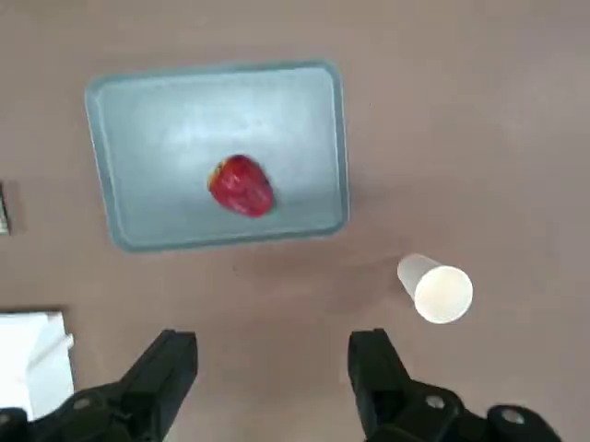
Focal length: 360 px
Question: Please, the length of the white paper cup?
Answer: Around 10.5 cm

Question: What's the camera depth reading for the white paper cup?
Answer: Around 46.3 cm

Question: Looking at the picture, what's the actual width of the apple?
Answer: Around 9.1 cm

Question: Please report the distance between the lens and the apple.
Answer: Around 45.7 cm

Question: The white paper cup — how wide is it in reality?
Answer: Around 7.4 cm

